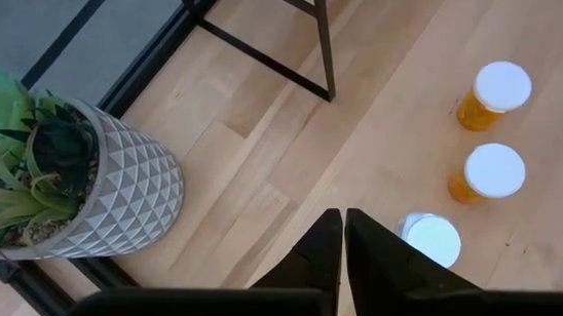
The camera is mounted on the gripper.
Going by the picture, should the white patterned pot at (125, 218) be shifted left or right to make it less off-centre? -> Right
If this picture were projected onto a screen, which side would the cap at (495, 167) be on for the audience in front: left or right? -> Right
The cap at (495, 167) sits toward which compass direction, east or west, if this photo was taken with the camera level and looking south? -> West
